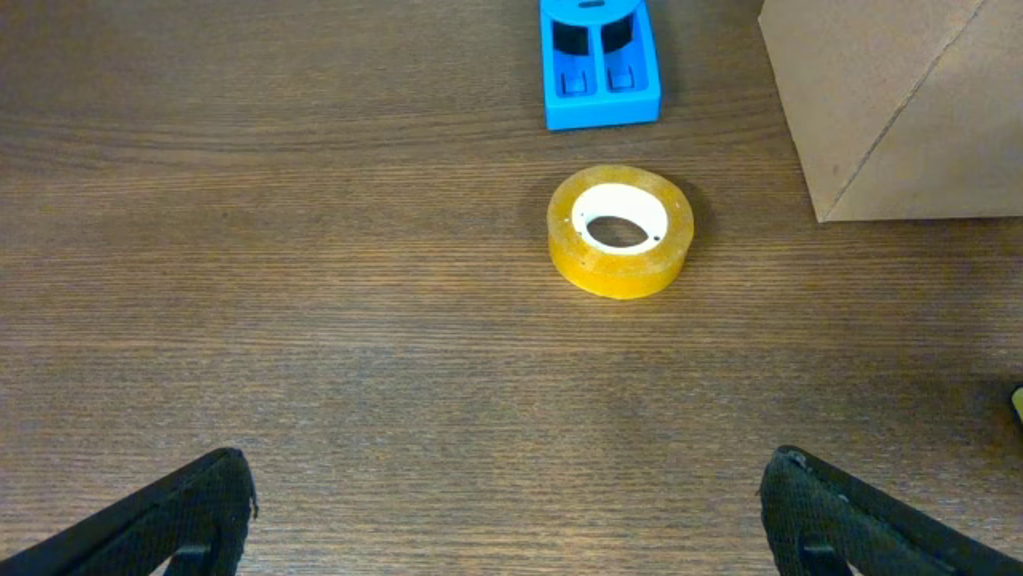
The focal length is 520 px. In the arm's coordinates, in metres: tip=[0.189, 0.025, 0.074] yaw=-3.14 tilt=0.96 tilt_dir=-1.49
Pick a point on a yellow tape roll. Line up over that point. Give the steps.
Yellow tape roll: pixel (609, 191)
Going straight down, the gripper lands at: (539, 518)
Error right in the image: about 0.032 m
Error up in the image: about 0.122 m
Image right, in the arm's axes = (cos(yaw), sin(yaw)) = (cos(-3.14), sin(-3.14)) = (-1.000, -0.002)
Image up, in the arm's axes = (-sin(yaw), cos(yaw)) = (0.002, -1.000)
Move = error right * image right + error up * image up = 0.032 * (-1.000, -0.002) + 0.122 * (0.002, -1.000) = (-0.032, -0.122) m
New position = tip + move = (0.189, 0.025) + (-0.032, -0.122) = (0.157, -0.097) m
Distance to move = sqrt((-0.032)^2 + (-0.122)^2) = 0.126 m
Lined up to begin with (within 0.02 m)? 0.126 >= 0.02, so no
